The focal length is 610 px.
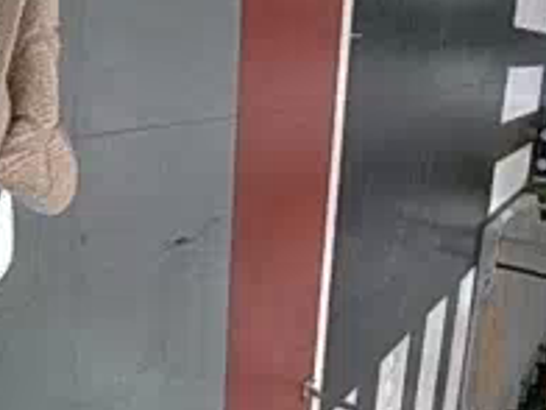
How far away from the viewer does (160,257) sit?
6.605ft

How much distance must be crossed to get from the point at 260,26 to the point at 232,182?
1.981 feet

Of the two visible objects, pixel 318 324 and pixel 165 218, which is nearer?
pixel 165 218

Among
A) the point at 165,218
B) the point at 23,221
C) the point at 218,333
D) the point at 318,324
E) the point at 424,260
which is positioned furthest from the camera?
the point at 424,260

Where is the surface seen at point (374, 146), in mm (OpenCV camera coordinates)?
(558, -333, 3472)

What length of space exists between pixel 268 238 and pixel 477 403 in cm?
549.2

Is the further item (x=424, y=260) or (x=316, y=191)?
(x=424, y=260)

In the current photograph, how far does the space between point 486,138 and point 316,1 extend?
3.499 meters

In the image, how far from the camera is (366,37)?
312.4 centimetres

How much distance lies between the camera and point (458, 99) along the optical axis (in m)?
4.714

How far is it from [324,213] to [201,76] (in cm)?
124.0

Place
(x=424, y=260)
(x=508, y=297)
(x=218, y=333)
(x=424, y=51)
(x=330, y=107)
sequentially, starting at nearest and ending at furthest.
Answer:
(x=218, y=333) < (x=330, y=107) < (x=424, y=51) < (x=424, y=260) < (x=508, y=297)

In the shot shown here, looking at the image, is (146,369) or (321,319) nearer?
(146,369)

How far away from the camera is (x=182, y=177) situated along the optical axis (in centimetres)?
204.2

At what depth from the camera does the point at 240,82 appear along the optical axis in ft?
7.340

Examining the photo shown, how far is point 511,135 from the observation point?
6561 mm

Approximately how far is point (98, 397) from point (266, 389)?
1.130 m

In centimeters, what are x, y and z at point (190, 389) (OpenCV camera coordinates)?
(-31.9, 69.9, 232.5)

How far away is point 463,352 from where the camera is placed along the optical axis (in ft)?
20.816

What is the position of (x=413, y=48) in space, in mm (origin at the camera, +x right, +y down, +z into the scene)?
(845, -955, 3758)

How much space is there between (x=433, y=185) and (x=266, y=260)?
2.301 metres

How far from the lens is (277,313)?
282.3 centimetres

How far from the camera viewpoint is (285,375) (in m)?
3.017
